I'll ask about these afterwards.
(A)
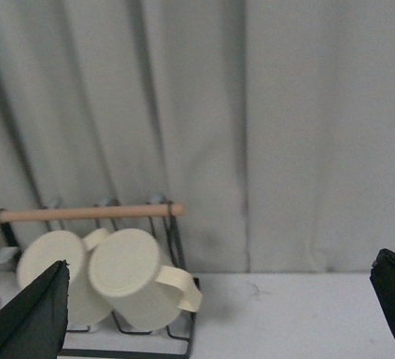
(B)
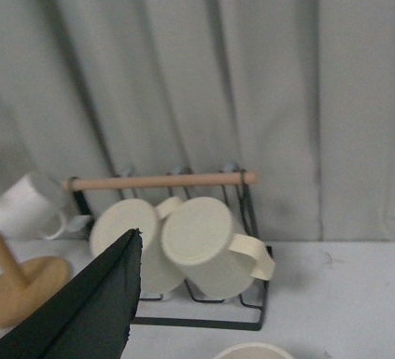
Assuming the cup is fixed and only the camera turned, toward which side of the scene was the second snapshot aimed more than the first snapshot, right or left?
left
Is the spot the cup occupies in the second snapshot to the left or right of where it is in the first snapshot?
right
